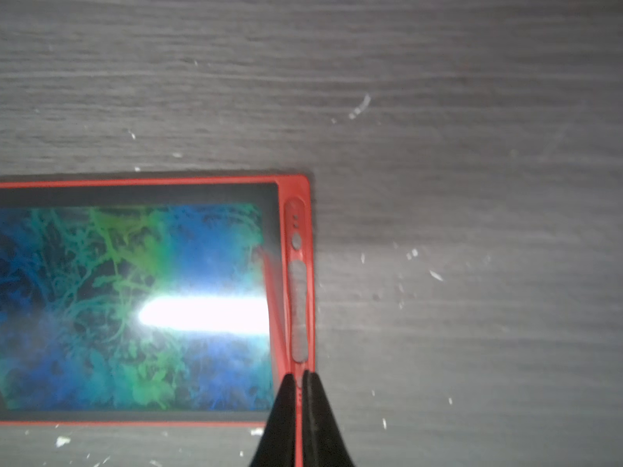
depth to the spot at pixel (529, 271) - 135 millimetres.
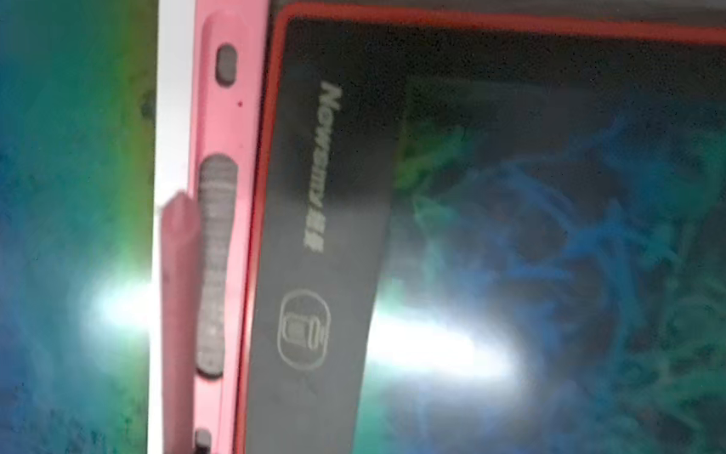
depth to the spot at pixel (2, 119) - 127 millimetres.
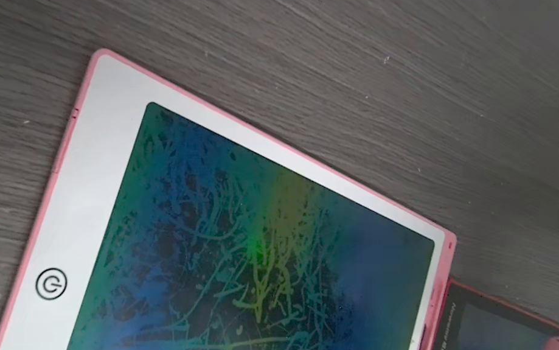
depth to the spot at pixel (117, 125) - 170 millimetres.
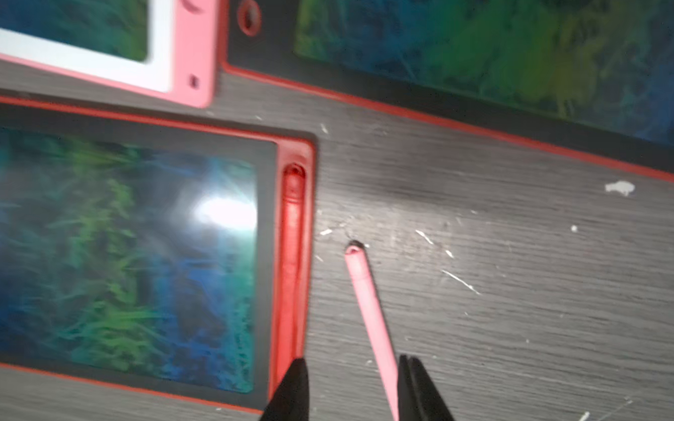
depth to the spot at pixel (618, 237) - 130 millimetres.
